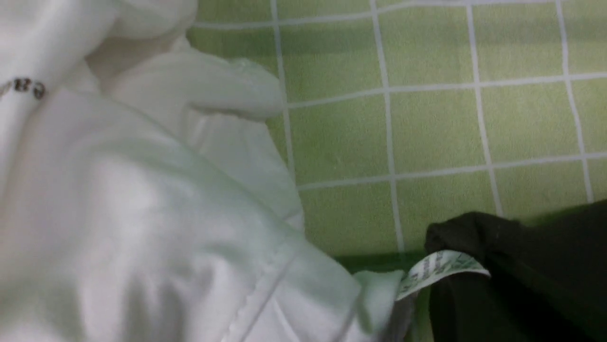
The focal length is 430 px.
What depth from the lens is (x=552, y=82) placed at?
201mm

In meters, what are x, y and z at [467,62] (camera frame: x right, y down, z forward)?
(0.075, -0.052, 0.198)

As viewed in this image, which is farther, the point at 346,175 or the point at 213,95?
the point at 346,175

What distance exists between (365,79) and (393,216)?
6.3cm

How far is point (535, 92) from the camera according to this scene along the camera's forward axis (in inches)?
7.86

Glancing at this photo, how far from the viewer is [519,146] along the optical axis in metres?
0.20

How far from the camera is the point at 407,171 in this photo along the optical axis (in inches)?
7.49

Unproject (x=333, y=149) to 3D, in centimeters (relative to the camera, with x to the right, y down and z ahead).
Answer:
(1.2, -1.2, 18.9)

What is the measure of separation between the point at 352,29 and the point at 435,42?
3.9cm

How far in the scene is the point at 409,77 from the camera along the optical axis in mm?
195

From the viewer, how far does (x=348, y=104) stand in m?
0.19

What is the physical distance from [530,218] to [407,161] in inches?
2.39

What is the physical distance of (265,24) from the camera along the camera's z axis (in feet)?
0.64

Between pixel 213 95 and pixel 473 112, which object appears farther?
pixel 473 112

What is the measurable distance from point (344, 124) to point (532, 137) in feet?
0.28

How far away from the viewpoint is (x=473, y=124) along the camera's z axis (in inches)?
7.68

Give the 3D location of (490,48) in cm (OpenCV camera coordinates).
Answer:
(8.6, -5.9, 20.0)

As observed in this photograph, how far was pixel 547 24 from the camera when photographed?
20.4 cm

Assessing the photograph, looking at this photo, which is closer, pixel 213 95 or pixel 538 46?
pixel 213 95

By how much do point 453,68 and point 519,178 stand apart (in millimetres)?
58

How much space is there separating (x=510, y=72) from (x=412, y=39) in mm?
48
